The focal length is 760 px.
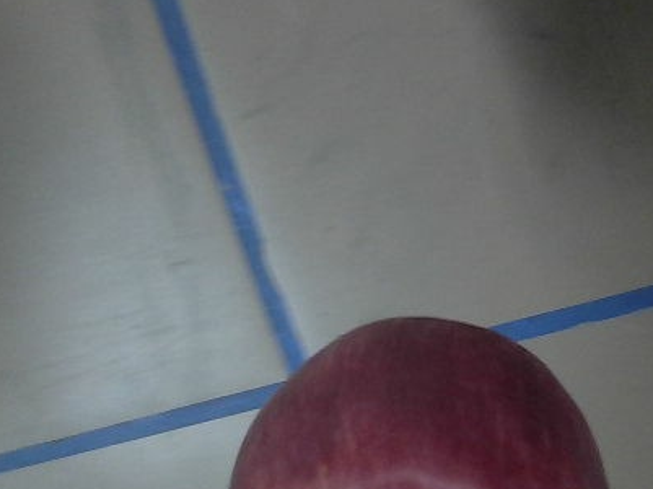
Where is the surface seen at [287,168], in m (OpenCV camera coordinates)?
(-0.015, -0.030, 0.300)

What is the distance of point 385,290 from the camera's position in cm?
31.4

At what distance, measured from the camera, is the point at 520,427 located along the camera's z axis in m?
0.125

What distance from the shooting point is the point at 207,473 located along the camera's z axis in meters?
0.351

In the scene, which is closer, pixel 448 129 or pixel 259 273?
pixel 448 129

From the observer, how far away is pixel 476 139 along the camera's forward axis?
0.951 feet

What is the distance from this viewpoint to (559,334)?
1.028 ft

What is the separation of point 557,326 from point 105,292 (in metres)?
0.191

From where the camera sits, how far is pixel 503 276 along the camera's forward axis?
307 millimetres

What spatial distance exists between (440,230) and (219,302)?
0.321ft

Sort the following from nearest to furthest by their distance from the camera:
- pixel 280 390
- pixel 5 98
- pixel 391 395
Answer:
pixel 391 395
pixel 280 390
pixel 5 98

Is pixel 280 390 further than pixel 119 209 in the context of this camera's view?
No

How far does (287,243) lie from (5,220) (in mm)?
117

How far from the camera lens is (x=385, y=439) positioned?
12.1 cm

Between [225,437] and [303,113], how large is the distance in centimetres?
15.2

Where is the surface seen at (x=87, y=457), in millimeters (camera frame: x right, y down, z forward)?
(-111, 99, 354)

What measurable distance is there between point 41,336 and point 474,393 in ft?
0.833

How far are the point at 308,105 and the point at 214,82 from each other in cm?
3.7

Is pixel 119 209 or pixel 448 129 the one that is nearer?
pixel 448 129

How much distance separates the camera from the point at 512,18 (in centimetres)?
27.5

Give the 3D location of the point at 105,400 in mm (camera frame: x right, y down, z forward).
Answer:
(-99, 70, 343)

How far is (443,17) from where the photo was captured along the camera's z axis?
277 mm

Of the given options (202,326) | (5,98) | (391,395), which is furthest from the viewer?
(202,326)
